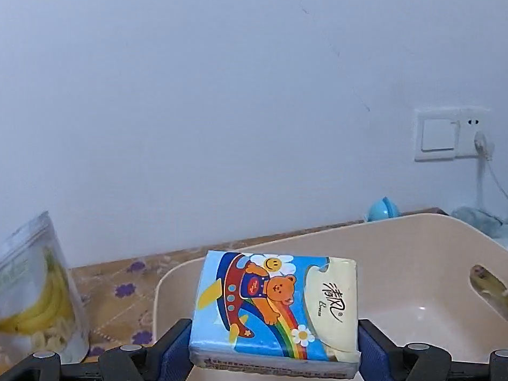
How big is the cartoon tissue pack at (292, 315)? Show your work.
True span ≈ 5.7 cm
Edges: (195, 310), (356, 319)
Span in pixels = √((356 − 195)² + (319 − 310)²) = 161 px
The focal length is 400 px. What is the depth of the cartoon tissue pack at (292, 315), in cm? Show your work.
Depth = focal length × true span / span in pixels = 400 × 5.7 / 161 = 14.2 cm
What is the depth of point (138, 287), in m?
0.507
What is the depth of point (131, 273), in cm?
53.9
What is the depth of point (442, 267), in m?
0.398
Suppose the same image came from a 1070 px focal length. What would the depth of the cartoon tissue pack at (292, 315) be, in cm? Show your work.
Depth = focal length × true span / span in pixels = 1070 × 5.7 / 161 = 37.9 cm
